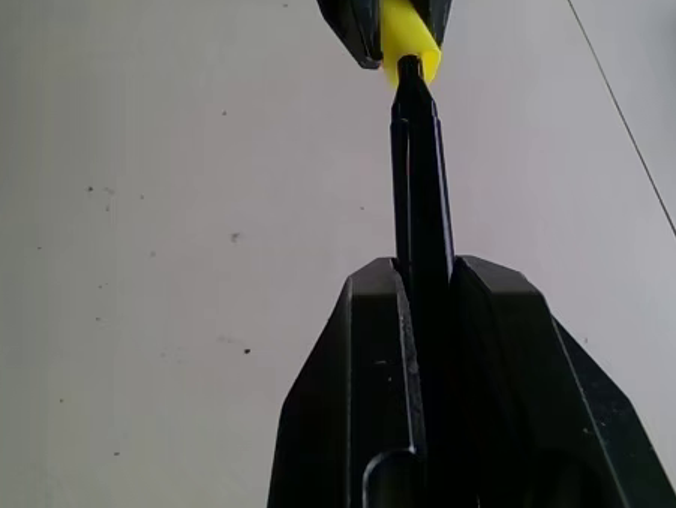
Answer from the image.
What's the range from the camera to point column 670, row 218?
The camera is 0.260 meters from point column 670, row 218.
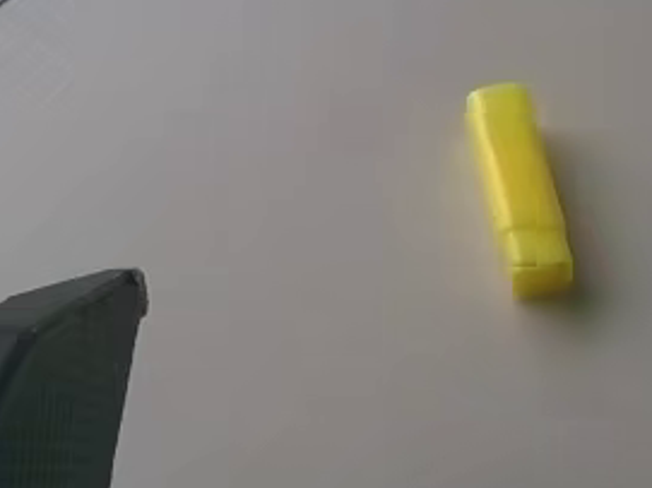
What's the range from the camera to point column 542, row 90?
The camera is 0.184 meters from point column 542, row 90.
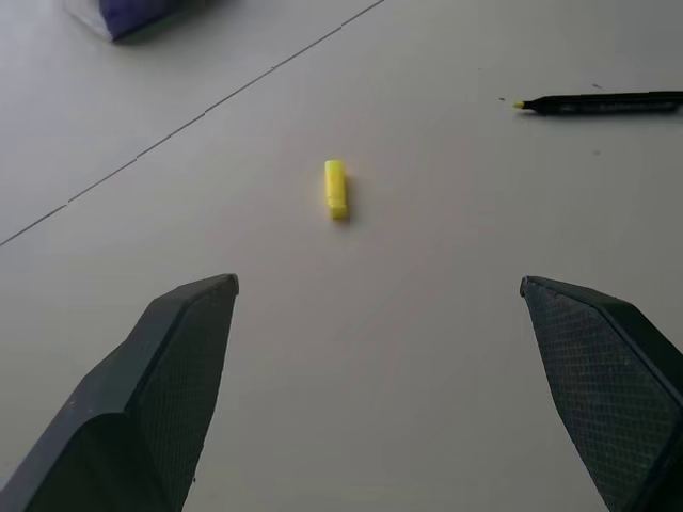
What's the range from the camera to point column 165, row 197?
The camera is 0.210 meters from point column 165, row 197.
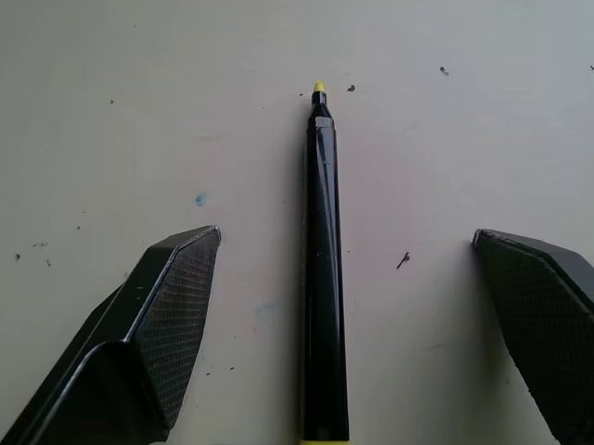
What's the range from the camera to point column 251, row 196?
The camera is 0.112 meters from point column 251, row 196.
